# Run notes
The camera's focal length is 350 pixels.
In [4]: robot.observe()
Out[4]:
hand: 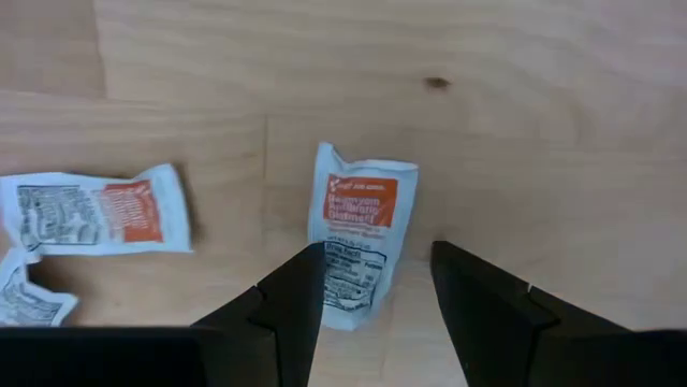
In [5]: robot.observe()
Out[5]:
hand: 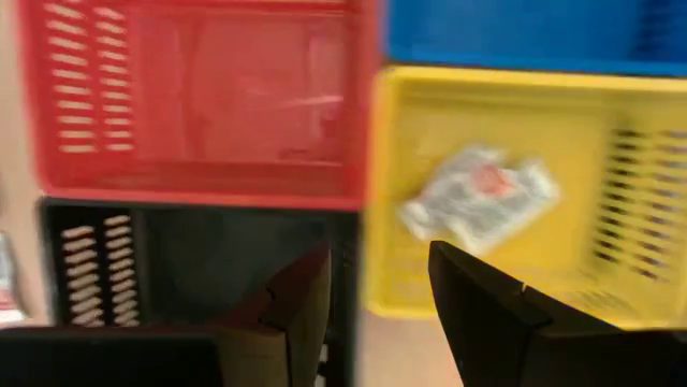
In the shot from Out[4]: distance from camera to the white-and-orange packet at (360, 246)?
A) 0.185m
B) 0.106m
B
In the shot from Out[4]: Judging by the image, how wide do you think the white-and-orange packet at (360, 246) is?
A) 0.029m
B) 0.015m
A
